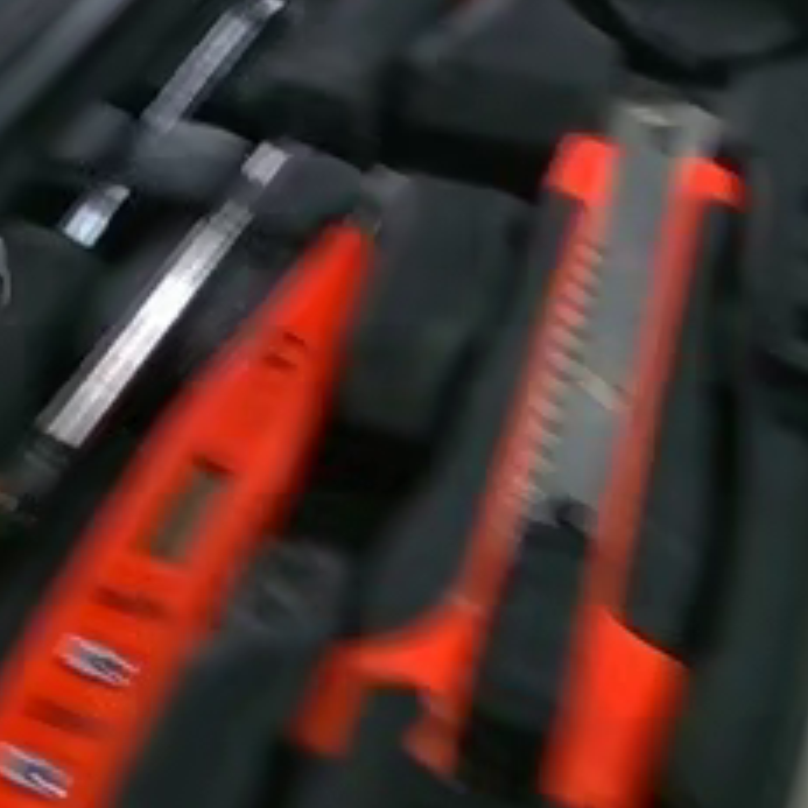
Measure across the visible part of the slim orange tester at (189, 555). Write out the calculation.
Physical span ≈ 1.9 cm
Edges: (102, 508), (237, 581)
Apparent span = sqrt((237 - 102)^2 + (581 - 508)^2) = 153 px
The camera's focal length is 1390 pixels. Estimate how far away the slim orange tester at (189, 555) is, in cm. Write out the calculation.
Depth = focal length * physical span / apparent span = 1390 * 1.9 / 153 = 17.3 cm
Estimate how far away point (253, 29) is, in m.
0.268
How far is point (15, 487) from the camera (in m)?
0.179
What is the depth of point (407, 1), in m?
0.263
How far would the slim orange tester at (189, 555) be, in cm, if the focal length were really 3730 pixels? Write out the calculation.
Depth = focal length * physical span / apparent span = 3730 * 1.9 / 153 = 46.3 cm
